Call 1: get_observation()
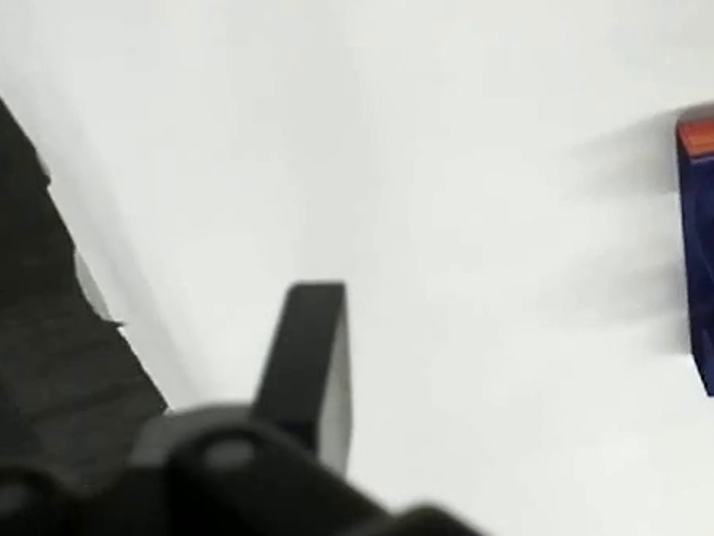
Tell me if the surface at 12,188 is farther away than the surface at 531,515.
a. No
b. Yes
b.
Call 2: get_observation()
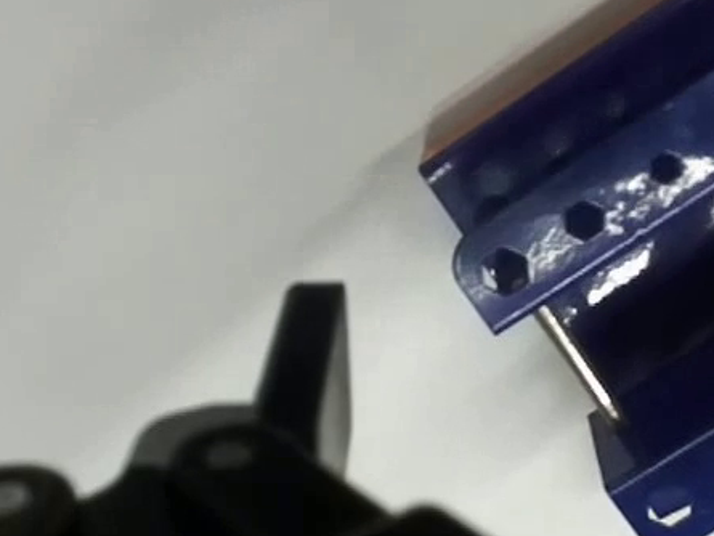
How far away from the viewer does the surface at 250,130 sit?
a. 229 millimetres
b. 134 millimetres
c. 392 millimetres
c.
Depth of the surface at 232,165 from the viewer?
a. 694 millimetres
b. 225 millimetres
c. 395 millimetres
c.
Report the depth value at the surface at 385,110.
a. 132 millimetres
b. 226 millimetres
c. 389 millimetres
c.
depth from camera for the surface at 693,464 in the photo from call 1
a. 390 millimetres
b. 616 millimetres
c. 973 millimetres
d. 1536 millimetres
b.
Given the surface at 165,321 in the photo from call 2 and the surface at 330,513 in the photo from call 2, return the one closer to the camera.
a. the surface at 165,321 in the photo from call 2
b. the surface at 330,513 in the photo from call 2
b.
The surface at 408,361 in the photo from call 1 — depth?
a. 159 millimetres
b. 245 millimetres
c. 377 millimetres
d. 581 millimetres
d.
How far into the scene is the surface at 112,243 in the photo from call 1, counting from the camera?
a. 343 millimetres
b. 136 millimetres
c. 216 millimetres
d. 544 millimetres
d.
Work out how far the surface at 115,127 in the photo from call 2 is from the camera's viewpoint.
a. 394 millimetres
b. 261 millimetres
a.
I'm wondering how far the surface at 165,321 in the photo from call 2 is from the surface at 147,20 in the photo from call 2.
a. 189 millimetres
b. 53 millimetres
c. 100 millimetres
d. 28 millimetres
c.
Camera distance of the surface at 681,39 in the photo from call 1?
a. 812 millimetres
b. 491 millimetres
b.
